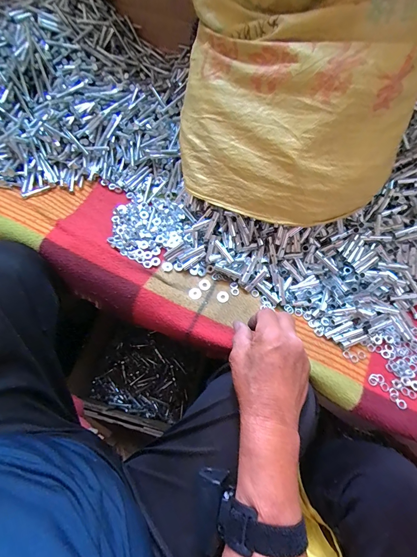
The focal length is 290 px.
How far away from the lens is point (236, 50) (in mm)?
363

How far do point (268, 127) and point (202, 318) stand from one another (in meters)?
0.274

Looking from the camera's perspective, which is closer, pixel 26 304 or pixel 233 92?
pixel 233 92

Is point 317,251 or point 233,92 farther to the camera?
point 317,251

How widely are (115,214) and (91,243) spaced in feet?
0.234

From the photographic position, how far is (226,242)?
0.467m

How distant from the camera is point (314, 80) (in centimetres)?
33.3

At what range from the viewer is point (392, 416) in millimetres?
399

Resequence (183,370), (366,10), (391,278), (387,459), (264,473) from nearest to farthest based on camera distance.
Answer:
(264,473) < (366,10) < (387,459) < (391,278) < (183,370)

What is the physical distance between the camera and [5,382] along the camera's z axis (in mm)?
395

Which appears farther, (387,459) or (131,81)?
(131,81)

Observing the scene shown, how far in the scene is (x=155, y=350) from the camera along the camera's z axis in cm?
76.7

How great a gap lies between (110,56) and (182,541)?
2.477 ft

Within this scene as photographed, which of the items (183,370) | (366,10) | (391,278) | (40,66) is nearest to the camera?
(366,10)

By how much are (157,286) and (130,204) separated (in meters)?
0.161

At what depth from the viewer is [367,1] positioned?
0.314 m

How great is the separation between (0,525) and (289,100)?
51.0 centimetres

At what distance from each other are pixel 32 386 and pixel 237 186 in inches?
16.32

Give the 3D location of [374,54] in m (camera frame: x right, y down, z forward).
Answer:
(0.180, -0.244, 0.317)

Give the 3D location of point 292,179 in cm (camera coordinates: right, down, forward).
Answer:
(11.1, -12.9, 38.4)

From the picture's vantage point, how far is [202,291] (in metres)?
0.463

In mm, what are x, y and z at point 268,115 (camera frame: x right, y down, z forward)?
(75, -205, 368)

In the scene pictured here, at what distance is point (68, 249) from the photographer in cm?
45.5
